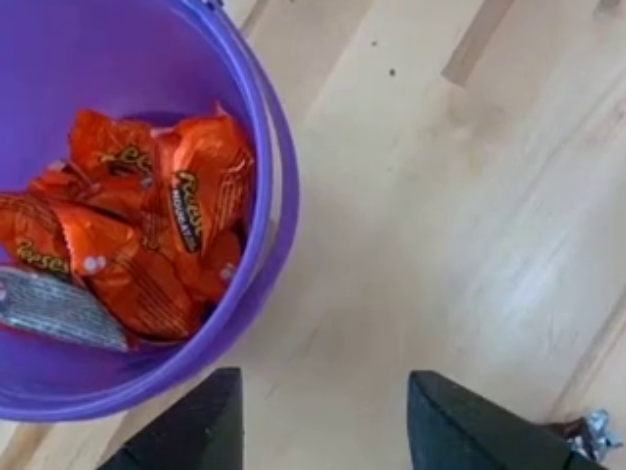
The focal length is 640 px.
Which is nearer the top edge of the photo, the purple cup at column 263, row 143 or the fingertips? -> The purple cup at column 263, row 143.
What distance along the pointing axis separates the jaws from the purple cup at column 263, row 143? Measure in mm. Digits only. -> 88
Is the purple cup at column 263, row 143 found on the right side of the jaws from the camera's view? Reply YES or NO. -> NO.
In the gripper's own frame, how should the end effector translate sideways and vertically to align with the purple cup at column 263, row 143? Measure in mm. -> left by 12 / up by 31
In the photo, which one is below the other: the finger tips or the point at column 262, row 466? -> The point at column 262, row 466.
